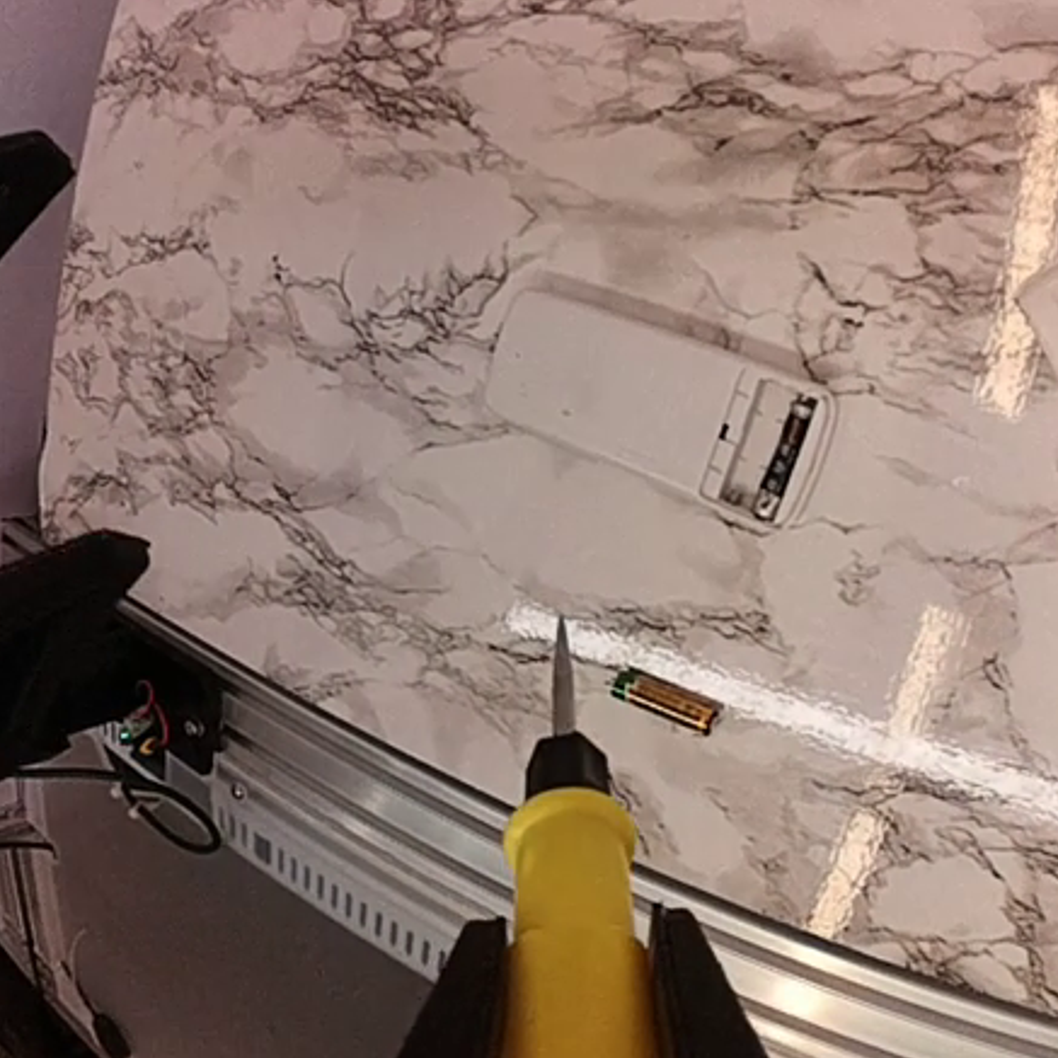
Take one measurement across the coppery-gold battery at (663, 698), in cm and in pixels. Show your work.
Physical size ≈ 4.3 cm
Opposite edges: (616, 679), (715, 720)
Size in the image = √((715 - 616)² + (720 - 679)²) = 107 px
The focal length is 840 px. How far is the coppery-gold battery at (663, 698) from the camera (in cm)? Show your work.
Depth = focal length × physical size / size in the image = 840 × 4.3 / 107 = 33.8 cm
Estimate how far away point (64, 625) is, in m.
0.14
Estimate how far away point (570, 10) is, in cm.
30.9
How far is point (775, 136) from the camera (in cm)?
27.7
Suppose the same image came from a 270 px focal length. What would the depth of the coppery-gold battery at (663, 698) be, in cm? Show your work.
Depth = focal length × physical size / size in the image = 270 × 4.3 / 107 = 10.9 cm
